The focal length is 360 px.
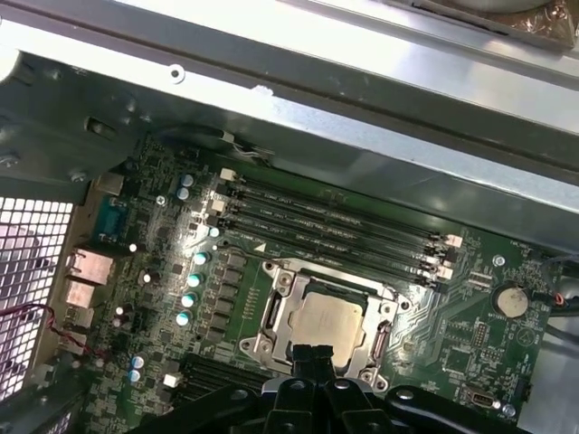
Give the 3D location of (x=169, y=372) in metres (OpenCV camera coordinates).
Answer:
(-0.074, 0.095, 0.224)

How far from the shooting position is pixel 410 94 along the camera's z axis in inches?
3.53

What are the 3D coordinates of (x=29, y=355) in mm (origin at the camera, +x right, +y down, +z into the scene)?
(-148, 77, 203)

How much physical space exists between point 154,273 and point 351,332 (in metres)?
0.136

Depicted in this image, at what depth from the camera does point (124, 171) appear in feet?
0.759

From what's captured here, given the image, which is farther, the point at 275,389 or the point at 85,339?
the point at 85,339

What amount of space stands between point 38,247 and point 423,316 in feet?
0.764

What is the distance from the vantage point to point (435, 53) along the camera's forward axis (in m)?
0.265

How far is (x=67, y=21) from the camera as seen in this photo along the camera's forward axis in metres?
0.091

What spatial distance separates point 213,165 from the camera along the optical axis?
24.1cm

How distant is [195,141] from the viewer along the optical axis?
0.225 m

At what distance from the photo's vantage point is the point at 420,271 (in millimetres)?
237

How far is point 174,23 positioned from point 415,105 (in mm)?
64

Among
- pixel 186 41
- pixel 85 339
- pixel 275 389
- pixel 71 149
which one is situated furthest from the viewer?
pixel 85 339

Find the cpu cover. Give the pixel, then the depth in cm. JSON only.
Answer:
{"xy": [276, 312], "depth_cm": 23.5}

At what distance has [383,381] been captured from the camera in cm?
23.8

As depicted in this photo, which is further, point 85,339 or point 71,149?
point 85,339

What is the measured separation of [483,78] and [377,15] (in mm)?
92
